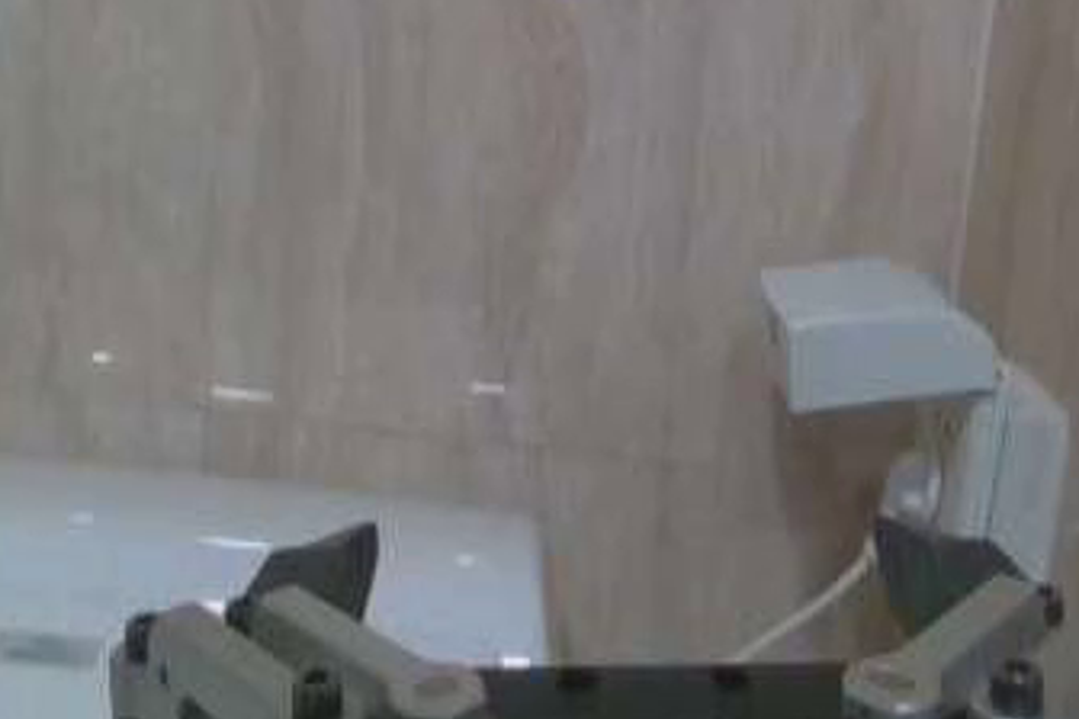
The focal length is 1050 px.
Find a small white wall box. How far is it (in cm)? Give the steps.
Pixel: (862, 332)
Endpoints: (771, 342), (976, 321)
Span in the image = √((976 - 771)² + (342 - 321)²) = 206 px
Physical span ≈ 11.1 cm
Depth = focal length × physical span / span in the image = 1050 × 11.1 / 206 = 56.6 cm
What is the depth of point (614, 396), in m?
0.692
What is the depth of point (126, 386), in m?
0.668
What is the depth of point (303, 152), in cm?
65.9
